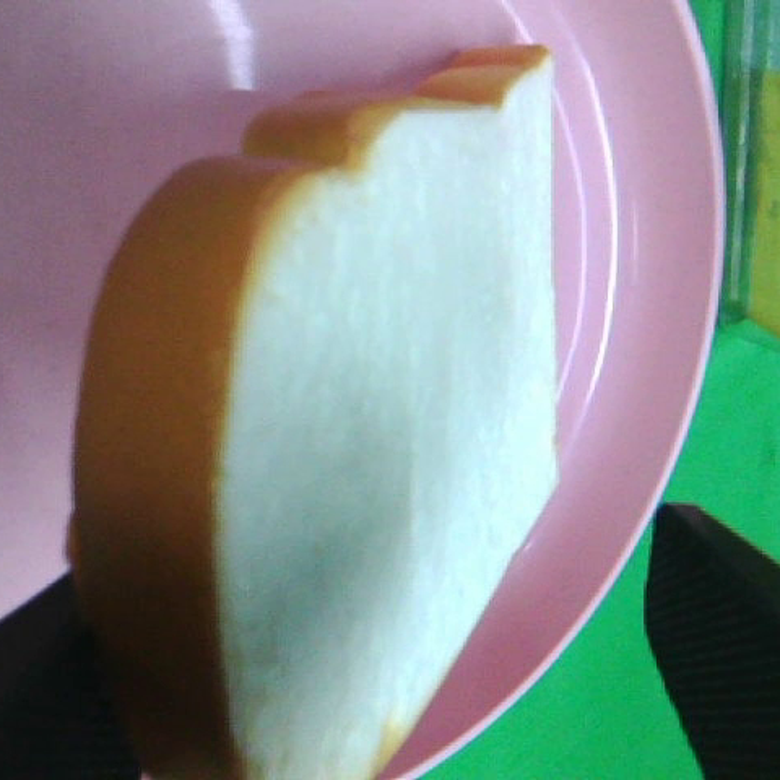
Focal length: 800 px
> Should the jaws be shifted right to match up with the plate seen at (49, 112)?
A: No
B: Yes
A: No
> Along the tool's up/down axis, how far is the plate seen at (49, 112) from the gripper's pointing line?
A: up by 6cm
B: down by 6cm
A: up by 6cm
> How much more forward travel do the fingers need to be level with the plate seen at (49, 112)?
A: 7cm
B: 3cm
B: 3cm
